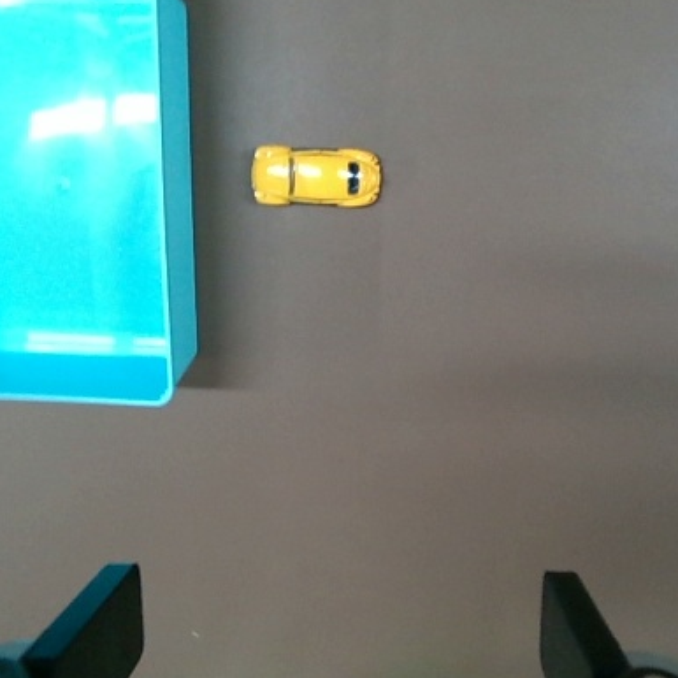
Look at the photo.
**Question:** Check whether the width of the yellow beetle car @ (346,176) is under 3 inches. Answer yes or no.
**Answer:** yes

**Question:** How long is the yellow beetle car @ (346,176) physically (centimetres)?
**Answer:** Around 10 centimetres, longest side.

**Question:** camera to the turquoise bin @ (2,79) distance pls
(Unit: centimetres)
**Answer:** Depth: 56 centimetres.

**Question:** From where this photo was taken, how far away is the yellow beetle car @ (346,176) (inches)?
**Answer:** Close to 21 inches.

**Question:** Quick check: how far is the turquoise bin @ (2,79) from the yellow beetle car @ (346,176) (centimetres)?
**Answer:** Around 30 centimetres.

